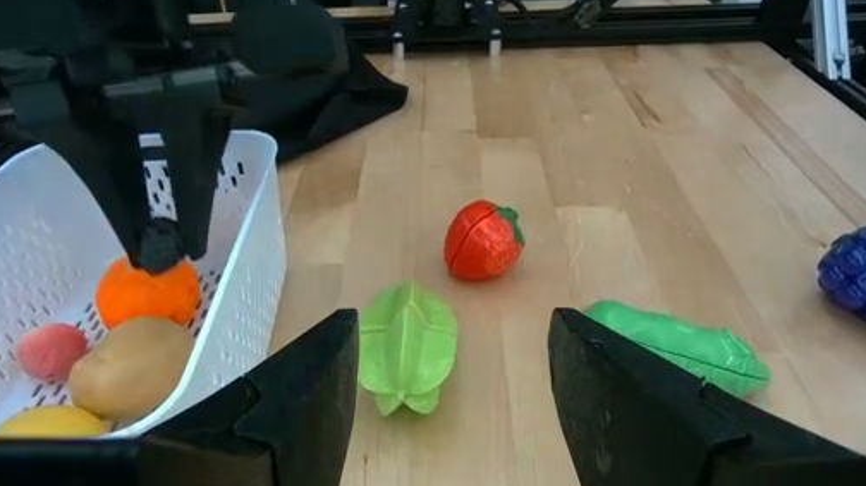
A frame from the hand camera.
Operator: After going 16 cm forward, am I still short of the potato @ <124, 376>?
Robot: nope
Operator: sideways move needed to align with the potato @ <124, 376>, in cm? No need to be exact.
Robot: left 13 cm
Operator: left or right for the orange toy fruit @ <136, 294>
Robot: left
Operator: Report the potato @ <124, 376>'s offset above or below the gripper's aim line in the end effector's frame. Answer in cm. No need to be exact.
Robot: down 8 cm
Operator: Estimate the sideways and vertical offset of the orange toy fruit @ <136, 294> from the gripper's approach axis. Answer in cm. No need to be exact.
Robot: left 15 cm, down 7 cm
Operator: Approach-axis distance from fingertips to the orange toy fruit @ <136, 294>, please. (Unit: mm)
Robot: 161 mm
